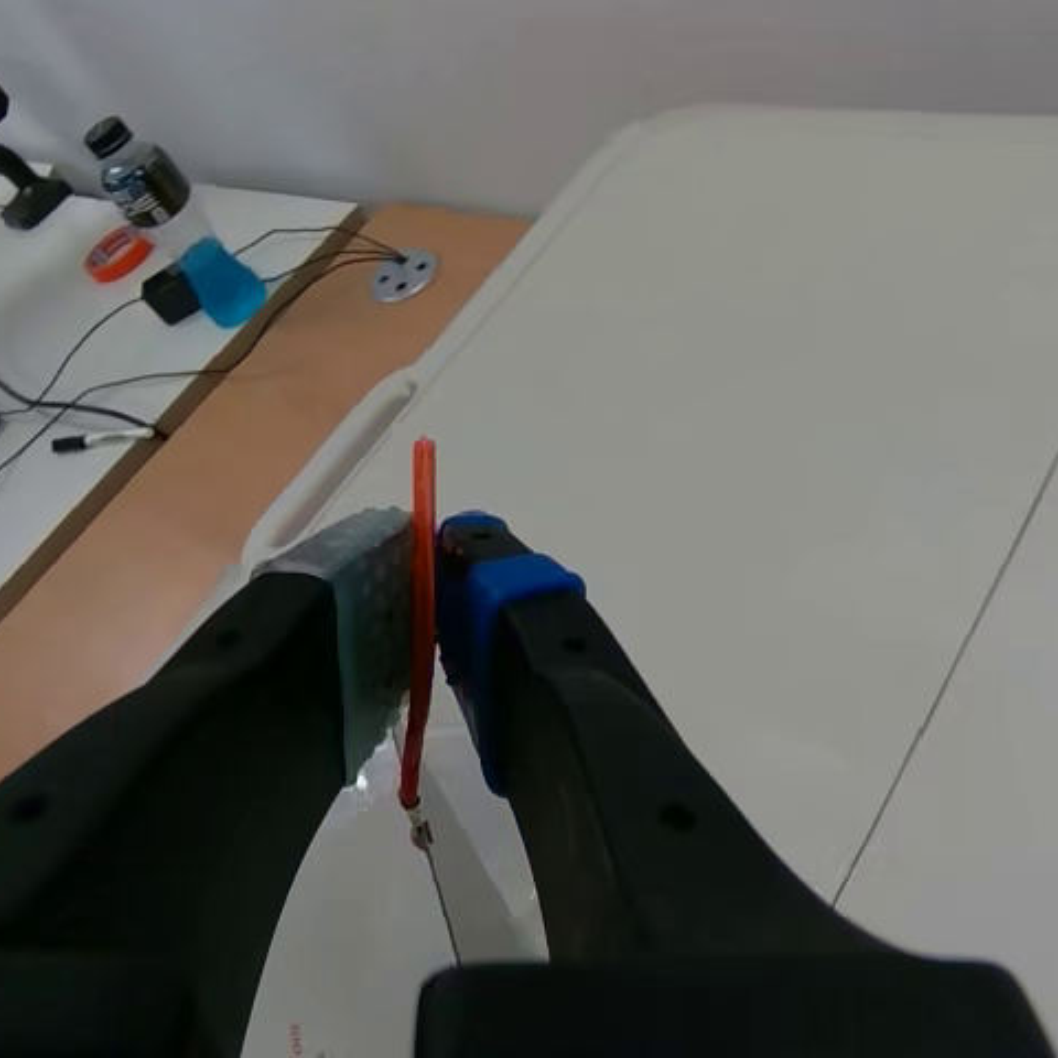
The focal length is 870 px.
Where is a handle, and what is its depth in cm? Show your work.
Pixel: (382, 406)
Edges: (248, 567), (407, 373)
Apparent size = √((407 - 248)² + (567 - 373)²) = 251 px
Actual size ≈ 12.0 cm
Depth = focal length · actual size / apparent size = 870 · 12.0 / 251 = 41.6 cm
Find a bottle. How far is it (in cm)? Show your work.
Pixel: (142, 177)
Edges: (153, 237), (196, 202)
Apparent size = √((196 - 153)² + (237 - 202)²) = 55 px
Actual size ≈ 5.4 cm
Depth = focal length · actual size / apparent size = 870 · 5.4 / 55 = 85.4 cm
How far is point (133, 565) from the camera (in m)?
0.76
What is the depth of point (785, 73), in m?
0.56
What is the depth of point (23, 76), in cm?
121.6
